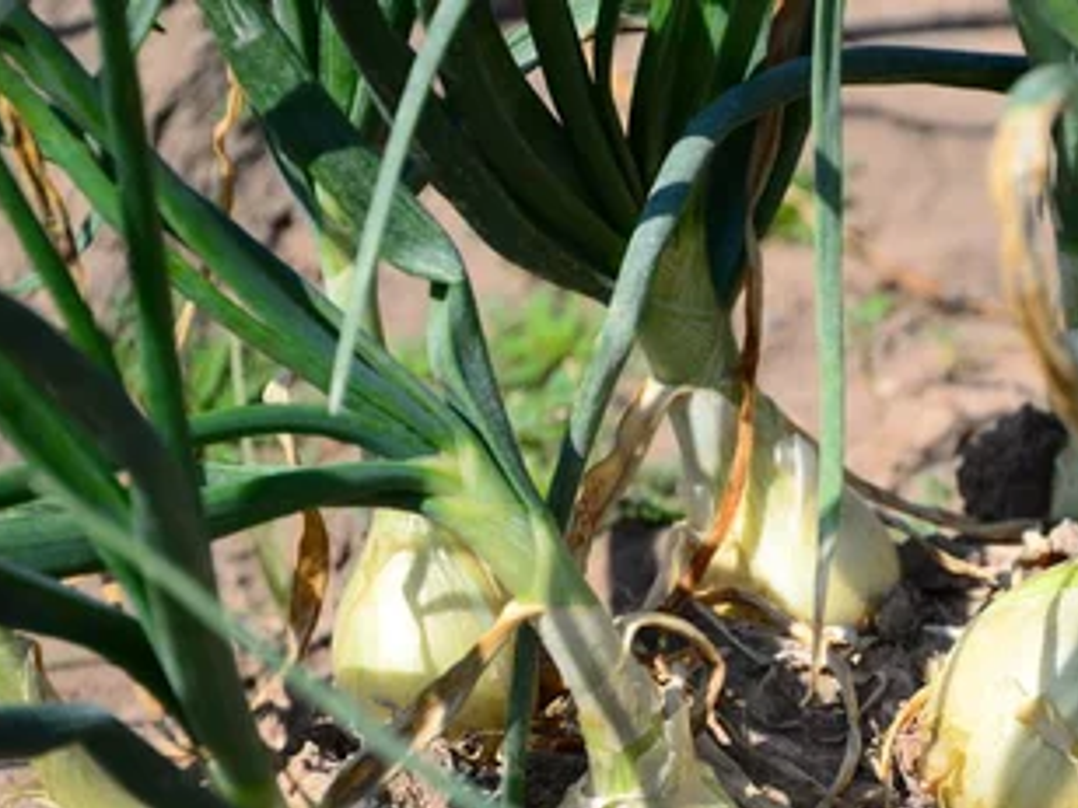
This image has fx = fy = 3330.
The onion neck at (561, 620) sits 29in from the camera.
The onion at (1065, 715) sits 30in from the camera.
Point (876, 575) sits 34in from the camera.
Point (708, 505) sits 33in from the camera.
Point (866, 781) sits 33in from the camera.
